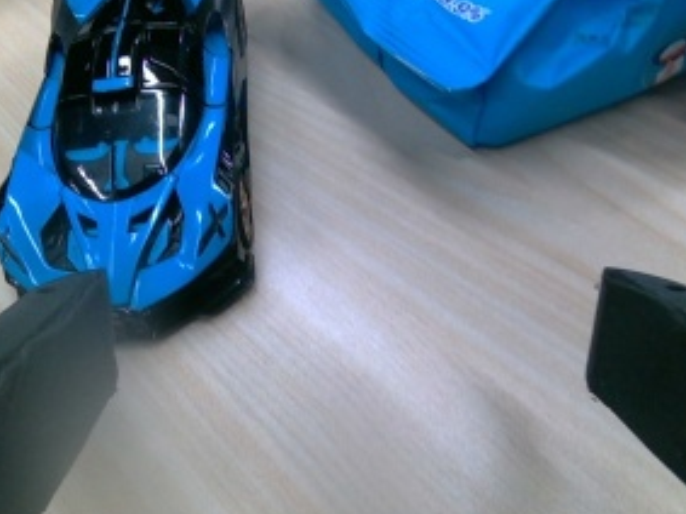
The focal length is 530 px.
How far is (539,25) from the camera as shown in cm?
14.0

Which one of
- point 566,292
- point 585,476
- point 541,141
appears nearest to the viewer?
point 585,476

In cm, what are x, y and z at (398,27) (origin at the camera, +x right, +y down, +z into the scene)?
(1.6, -6.5, 15.0)

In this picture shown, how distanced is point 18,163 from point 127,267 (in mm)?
48

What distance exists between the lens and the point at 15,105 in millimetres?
191

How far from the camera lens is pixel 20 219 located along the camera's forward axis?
0.431 feet

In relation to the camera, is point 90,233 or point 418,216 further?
point 418,216

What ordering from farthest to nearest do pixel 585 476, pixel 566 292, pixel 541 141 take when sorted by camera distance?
pixel 541 141 > pixel 566 292 > pixel 585 476

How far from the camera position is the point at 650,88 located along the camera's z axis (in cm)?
17.9

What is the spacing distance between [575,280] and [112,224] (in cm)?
12.3

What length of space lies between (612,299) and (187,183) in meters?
0.101

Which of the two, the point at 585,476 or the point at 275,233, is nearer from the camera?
the point at 585,476

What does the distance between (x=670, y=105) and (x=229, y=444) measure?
0.553ft

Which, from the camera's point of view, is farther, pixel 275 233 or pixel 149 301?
pixel 275 233

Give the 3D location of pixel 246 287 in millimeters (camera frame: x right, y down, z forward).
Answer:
(-27, 8, 143)

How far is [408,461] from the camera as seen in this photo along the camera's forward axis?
0.122m

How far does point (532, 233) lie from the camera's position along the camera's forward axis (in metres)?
0.152

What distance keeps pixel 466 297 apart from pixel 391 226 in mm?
30

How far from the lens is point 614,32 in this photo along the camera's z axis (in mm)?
141

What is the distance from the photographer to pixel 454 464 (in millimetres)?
121

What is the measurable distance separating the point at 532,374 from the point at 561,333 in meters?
0.014

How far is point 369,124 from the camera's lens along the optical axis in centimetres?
17.7

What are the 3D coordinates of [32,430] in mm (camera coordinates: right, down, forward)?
(-39, 22, 64)
